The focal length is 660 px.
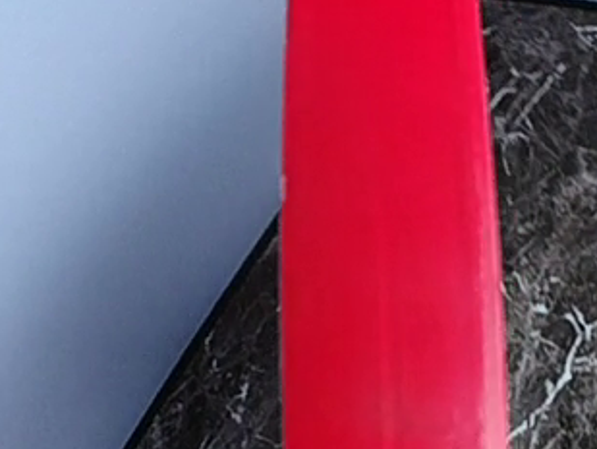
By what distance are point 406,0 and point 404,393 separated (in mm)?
41

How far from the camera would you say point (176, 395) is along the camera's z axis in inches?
27.75

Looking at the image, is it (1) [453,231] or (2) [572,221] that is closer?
(1) [453,231]

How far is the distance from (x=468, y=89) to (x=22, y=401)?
0.66 metres

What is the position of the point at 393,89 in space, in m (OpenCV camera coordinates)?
(0.010, -0.014, 0.067)

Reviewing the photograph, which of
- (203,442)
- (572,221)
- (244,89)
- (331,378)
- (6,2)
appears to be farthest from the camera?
(244,89)

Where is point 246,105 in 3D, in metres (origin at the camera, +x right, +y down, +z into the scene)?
(-0.059, -0.132, 0.734)

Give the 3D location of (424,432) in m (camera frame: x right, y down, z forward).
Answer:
(0.012, 0.020, 0.060)

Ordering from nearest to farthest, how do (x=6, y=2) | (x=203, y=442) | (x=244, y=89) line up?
1. (x=6, y=2)
2. (x=203, y=442)
3. (x=244, y=89)

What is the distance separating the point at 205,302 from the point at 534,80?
455 mm

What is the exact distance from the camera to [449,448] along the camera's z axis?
59 millimetres

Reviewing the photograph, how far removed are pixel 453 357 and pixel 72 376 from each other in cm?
66.7

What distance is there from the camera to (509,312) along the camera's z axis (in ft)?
1.86

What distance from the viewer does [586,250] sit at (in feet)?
1.84

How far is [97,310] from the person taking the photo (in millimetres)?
665

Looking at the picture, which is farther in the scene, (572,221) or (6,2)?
(572,221)

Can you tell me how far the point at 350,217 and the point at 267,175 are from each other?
0.72 meters

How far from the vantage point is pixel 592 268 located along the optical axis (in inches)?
21.65

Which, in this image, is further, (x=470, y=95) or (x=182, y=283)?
(x=182, y=283)

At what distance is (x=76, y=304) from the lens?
2.122 feet

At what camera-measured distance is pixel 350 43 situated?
0.226 feet

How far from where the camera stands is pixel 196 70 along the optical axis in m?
0.68

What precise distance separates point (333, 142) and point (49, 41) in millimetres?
566
